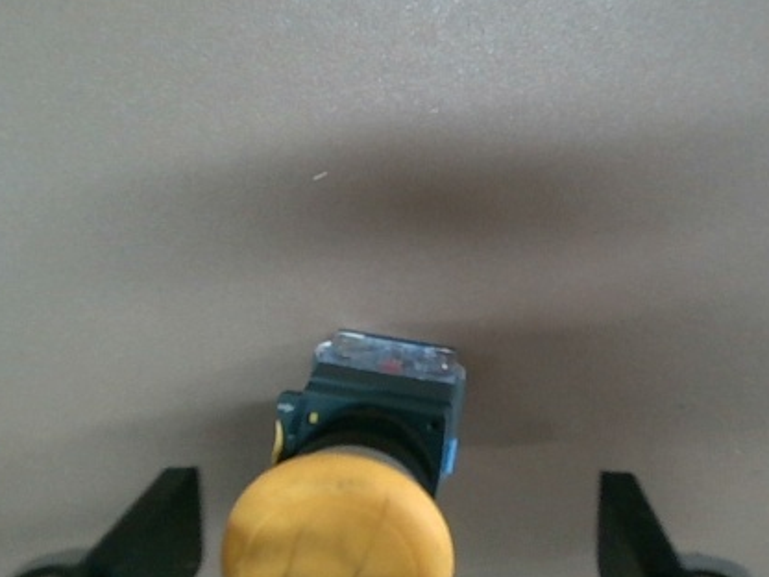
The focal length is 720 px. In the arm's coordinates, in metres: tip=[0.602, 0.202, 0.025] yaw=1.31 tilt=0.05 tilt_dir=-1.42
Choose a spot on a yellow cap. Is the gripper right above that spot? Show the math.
Yellow cap: pixel (335, 544)
Where the gripper would land: (406, 494)
Offset right in the picture ≈ -0.007 m
Offset up in the picture ≈ 0.017 m, ignoring height (the point only appears below the landing spot because of the viewpoint)
Picture right, in the arm's axes = (cos(yaw), sin(yaw)) = (cos(1.31), sin(1.31)) = (0.258, 0.966)
Picture up, in the arm's axes = (-sin(yaw), cos(yaw)) = (-0.966, 0.258)
Move = offset right · picture right + offset up · picture up = -0.007 · (0.258, 0.966) + 0.017 · (-0.966, 0.258) = (-0.018, -0.002) m
Goal = tip + move = (0.602, 0.202) + (-0.018, -0.002) = (0.584, 0.200) m
Distance to move = √((-0.018)² + (-0.002)²) = 0.018 m
Lined up (within 0.02 m)? 0.018 < 0.02, so yes
